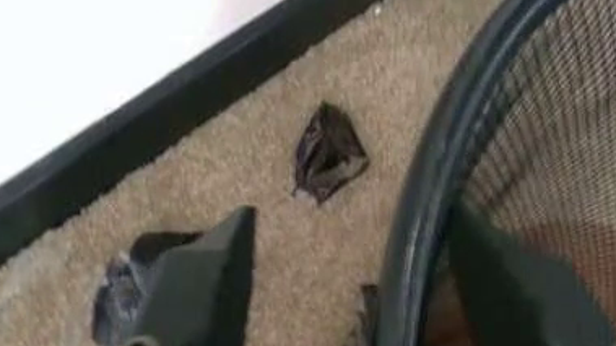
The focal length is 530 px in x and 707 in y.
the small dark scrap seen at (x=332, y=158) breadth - 0.050 meters
